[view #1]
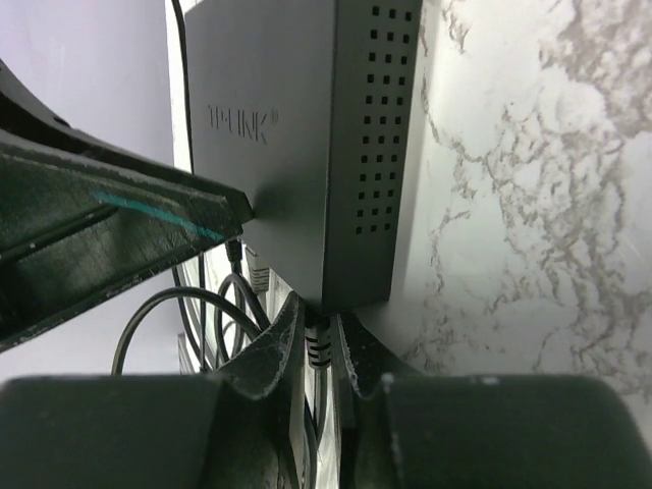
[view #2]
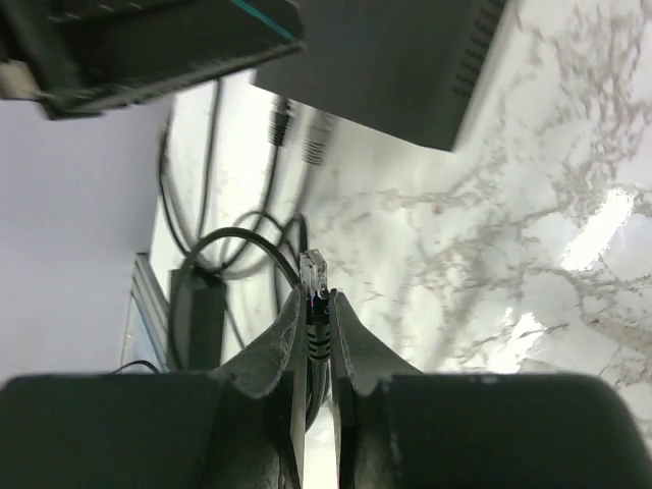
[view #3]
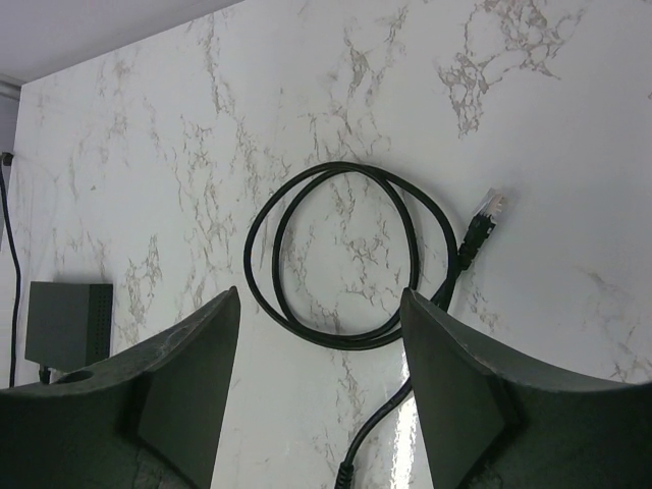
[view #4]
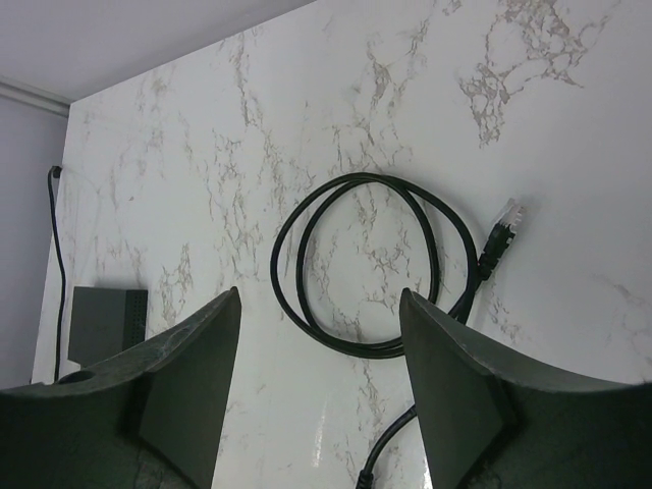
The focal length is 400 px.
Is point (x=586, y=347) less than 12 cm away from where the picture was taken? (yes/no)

no

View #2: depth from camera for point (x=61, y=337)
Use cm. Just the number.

62.2

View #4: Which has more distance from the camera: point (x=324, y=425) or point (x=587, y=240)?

point (x=324, y=425)

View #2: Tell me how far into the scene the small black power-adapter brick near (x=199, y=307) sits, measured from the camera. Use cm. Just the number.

35.8

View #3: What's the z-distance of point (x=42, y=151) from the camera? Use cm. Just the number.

58.4

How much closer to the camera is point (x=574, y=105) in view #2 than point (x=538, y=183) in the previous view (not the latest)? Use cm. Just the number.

6.5

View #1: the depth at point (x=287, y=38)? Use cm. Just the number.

10.8

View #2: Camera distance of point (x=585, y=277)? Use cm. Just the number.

14.4

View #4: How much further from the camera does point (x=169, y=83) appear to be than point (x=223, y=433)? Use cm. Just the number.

12.8

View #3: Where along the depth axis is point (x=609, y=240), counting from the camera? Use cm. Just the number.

19.1

